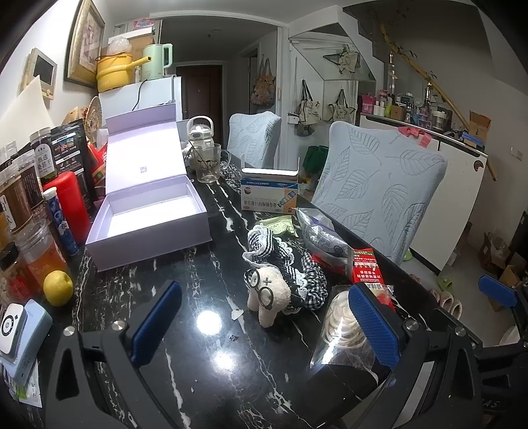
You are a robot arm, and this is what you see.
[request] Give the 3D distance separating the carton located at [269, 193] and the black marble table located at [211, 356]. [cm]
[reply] 31.6 centimetres
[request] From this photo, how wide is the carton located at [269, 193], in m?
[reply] 0.118 metres
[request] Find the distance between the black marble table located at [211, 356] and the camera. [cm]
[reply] 17.2 centimetres
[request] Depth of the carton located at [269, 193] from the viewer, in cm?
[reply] 40.9 centimetres
